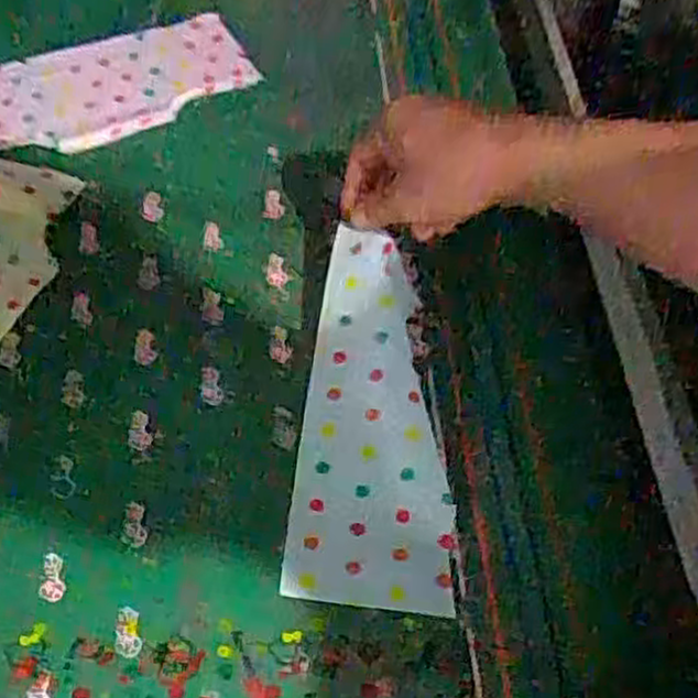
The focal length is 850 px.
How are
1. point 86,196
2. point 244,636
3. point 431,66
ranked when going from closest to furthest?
point 244,636
point 86,196
point 431,66

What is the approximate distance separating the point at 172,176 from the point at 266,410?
280 millimetres

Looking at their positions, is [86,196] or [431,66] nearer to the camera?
[86,196]

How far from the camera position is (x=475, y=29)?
0.987 metres

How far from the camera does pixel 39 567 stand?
0.512 meters

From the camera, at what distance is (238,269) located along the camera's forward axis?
72.6 cm

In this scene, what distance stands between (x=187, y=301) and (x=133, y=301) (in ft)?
0.142

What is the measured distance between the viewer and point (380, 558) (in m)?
0.539

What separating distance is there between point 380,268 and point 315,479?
16.8 cm

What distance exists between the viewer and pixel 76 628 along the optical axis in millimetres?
486

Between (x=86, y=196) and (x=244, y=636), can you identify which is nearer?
(x=244, y=636)

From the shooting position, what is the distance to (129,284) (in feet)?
2.261

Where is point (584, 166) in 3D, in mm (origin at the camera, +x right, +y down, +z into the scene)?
(133, -100, 558)

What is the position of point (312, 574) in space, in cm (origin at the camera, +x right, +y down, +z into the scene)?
(-2.4, 14.3, 52.8)

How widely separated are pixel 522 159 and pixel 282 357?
0.660 ft

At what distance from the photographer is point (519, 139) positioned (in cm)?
56.6

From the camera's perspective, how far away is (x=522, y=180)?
0.580 meters

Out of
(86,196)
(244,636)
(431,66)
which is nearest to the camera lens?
(244,636)

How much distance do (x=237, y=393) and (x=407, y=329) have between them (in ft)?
0.426

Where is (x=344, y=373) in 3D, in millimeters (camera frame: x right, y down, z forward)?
(-6, 20, 609)

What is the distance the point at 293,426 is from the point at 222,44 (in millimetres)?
468

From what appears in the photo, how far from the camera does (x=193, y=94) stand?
85.3 cm
